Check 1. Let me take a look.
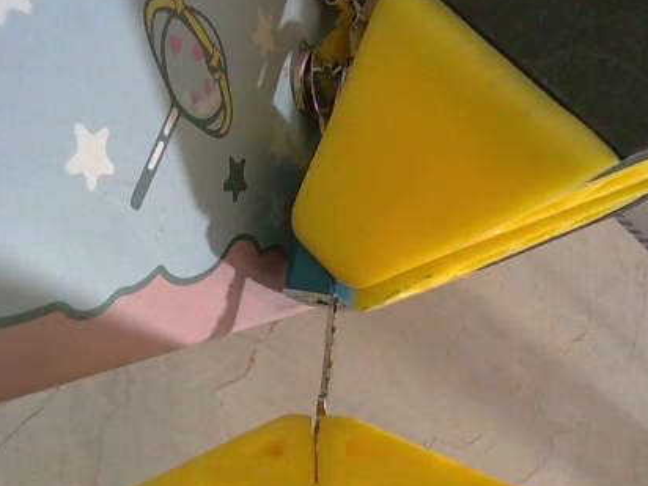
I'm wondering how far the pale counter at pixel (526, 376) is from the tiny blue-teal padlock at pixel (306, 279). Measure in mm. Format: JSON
{"estimate_mm": 270}
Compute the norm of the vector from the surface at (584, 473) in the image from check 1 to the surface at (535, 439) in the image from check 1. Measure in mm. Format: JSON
{"estimate_mm": 31}
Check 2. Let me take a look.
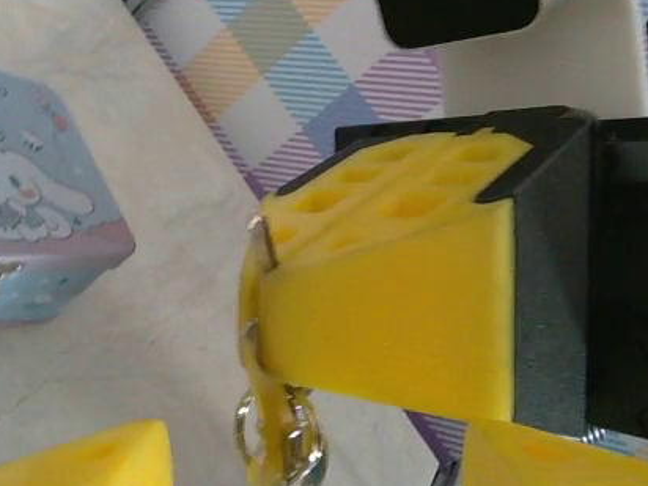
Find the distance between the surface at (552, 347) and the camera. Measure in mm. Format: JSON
{"estimate_mm": 104}
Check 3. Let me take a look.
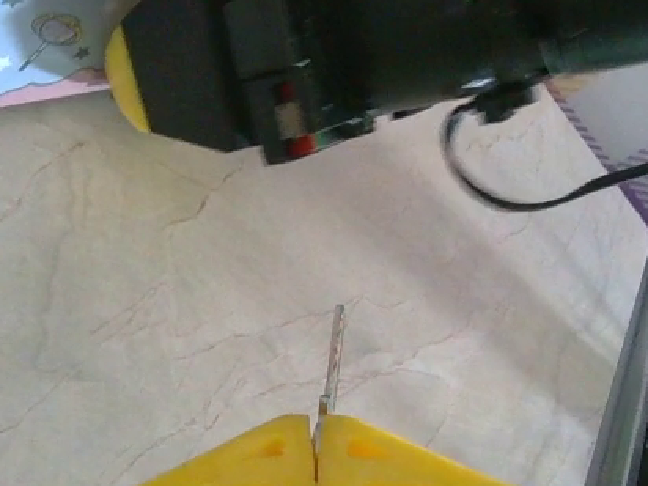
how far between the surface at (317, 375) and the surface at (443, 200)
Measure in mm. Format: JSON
{"estimate_mm": 168}
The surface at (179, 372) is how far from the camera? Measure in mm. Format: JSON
{"estimate_mm": 218}
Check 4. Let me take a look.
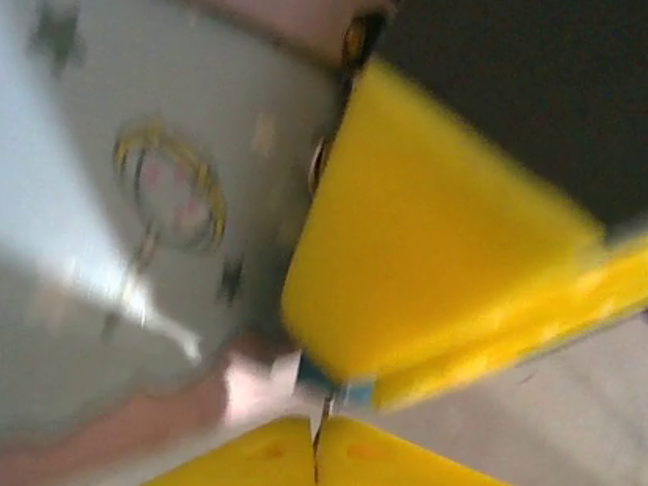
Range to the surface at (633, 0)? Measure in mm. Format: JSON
{"estimate_mm": 73}
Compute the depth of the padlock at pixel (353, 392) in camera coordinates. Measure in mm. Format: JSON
{"estimate_mm": 90}
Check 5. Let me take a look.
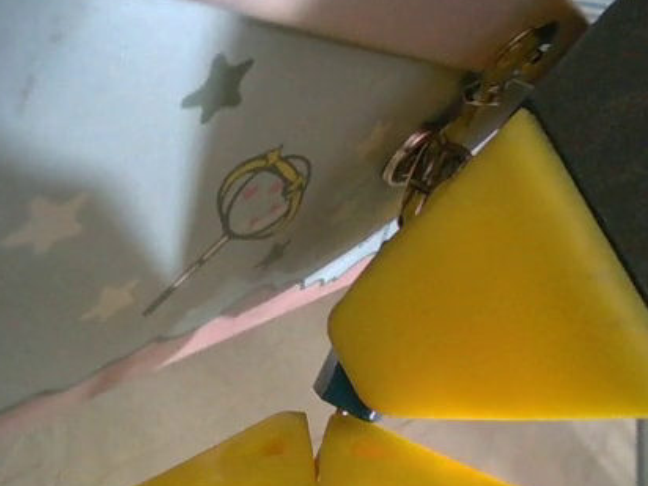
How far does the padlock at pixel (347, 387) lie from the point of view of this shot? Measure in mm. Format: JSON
{"estimate_mm": 91}
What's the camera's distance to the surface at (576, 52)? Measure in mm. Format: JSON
{"estimate_mm": 66}
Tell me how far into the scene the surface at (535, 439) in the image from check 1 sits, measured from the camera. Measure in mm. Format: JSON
{"estimate_mm": 306}
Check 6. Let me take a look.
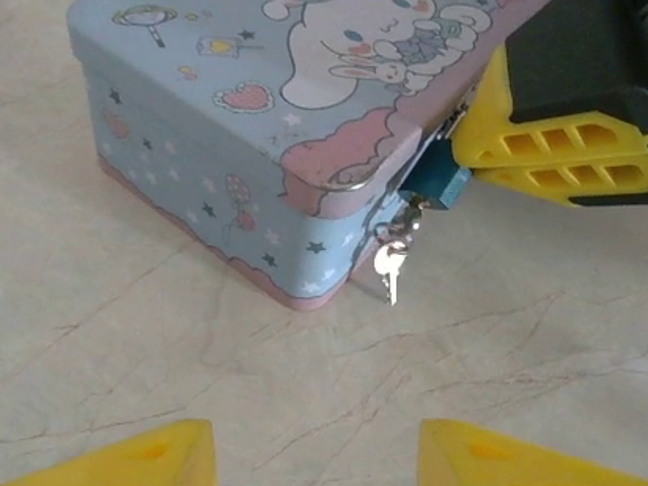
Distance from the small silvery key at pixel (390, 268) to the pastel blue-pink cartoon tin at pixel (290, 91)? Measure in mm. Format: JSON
{"estimate_mm": 83}
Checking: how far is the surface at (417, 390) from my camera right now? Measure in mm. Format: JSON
{"estimate_mm": 228}
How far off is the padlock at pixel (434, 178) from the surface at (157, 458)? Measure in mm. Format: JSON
{"estimate_mm": 156}
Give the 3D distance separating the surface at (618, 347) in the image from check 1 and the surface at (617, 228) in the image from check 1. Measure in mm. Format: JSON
{"estimate_mm": 184}
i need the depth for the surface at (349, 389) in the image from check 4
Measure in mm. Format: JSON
{"estimate_mm": 90}
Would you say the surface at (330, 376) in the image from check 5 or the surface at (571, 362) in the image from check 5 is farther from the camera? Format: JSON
{"estimate": "surface at (330, 376) in the image from check 5"}
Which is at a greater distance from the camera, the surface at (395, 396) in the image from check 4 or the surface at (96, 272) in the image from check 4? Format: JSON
{"estimate": "surface at (395, 396) in the image from check 4"}
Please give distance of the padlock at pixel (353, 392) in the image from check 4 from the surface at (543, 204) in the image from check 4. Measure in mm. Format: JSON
{"estimate_mm": 40}
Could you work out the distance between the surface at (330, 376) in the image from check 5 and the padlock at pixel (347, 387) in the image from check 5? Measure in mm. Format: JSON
{"estimate_mm": 3}
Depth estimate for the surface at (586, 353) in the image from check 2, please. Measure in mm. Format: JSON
{"estimate_mm": 133}
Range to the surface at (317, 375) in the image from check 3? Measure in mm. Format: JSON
{"estimate_mm": 257}
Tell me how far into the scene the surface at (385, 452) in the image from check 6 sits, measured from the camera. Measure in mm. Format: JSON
{"estimate_mm": 212}
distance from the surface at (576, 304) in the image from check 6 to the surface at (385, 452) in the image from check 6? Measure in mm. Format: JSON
{"estimate_mm": 108}
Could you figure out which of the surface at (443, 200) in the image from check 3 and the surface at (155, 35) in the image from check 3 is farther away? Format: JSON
{"estimate": "surface at (443, 200) in the image from check 3"}
